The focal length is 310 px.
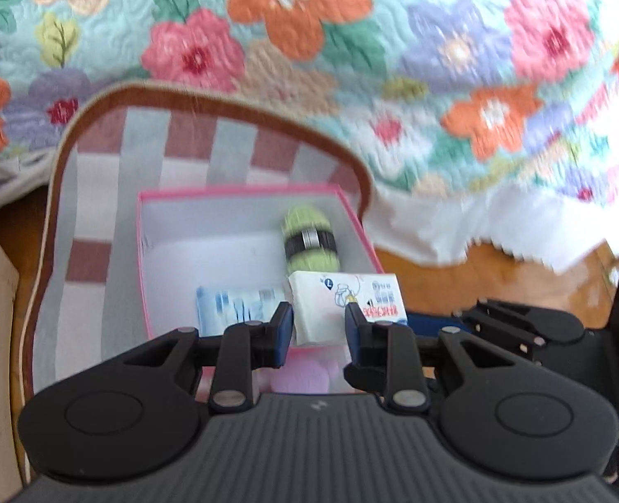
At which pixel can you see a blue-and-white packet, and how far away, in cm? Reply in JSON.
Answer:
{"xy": [236, 309], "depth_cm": 39.1}

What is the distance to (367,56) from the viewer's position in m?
0.288

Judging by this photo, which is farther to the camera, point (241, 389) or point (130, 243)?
point (130, 243)

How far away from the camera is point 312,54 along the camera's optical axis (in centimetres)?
29.6

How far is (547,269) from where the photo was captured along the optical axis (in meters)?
0.881

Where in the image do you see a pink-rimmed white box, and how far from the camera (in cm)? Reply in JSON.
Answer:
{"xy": [248, 194], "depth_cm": 39.8}

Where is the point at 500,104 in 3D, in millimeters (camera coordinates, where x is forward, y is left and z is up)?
(365, -294, 224)

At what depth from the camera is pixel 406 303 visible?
0.538 m

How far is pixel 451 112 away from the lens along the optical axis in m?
0.374

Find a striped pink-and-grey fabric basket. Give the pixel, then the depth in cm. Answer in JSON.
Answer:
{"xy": [108, 182], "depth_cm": 36.2}

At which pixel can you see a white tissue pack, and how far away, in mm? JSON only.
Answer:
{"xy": [319, 308], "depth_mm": 157}

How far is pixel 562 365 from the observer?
0.124 m

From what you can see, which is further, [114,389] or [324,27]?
[324,27]

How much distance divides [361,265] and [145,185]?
13.11 inches

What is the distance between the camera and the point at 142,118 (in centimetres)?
34.4

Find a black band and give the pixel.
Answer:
[312, 239]

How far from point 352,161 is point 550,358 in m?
0.382

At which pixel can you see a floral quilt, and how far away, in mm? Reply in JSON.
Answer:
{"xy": [438, 87], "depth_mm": 320}

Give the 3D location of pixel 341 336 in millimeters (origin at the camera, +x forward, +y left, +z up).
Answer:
(157, -17, -45)

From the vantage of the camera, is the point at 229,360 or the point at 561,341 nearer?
the point at 229,360

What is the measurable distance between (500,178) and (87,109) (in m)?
0.663

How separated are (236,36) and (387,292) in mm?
343

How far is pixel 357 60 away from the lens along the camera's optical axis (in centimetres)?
29.6
